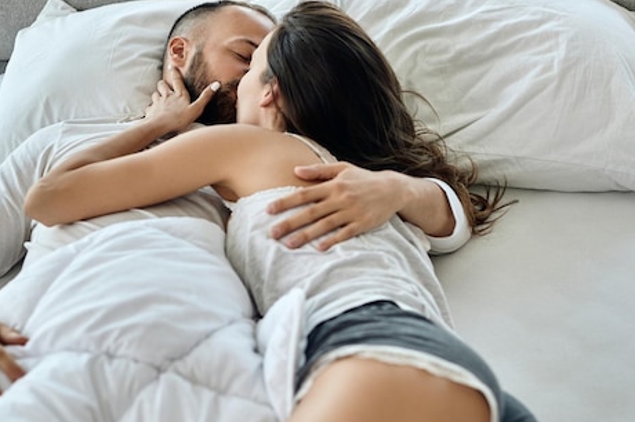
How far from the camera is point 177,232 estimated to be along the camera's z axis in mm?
1290

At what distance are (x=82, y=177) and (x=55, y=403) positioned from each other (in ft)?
1.36

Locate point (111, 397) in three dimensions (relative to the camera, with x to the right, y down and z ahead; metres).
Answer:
(-0.22, 0.20, 1.06)

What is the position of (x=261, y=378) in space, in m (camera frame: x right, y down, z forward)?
(-0.06, 0.19, 1.12)

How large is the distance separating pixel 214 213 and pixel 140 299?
1.07 feet

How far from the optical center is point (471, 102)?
1769 millimetres

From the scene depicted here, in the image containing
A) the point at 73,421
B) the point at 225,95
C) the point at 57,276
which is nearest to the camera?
the point at 73,421

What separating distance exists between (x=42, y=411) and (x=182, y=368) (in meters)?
0.16

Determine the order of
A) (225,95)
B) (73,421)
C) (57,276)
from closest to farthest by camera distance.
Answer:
(73,421) → (57,276) → (225,95)

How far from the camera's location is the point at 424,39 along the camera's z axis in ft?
5.96

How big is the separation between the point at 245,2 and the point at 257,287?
66 centimetres

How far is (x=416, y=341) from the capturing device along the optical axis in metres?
1.10

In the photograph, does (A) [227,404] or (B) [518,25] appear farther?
(B) [518,25]

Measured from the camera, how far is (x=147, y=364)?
1099mm

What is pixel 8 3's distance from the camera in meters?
2.02

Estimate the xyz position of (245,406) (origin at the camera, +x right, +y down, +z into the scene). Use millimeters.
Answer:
(-78, 211, 1081)

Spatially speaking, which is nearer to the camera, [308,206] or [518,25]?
[308,206]

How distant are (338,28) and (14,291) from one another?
593 mm

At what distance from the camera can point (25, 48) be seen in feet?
6.15

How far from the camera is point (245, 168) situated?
1379 millimetres

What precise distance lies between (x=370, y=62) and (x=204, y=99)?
0.28 m

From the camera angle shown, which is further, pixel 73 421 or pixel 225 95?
pixel 225 95

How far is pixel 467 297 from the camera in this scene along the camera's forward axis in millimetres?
1512
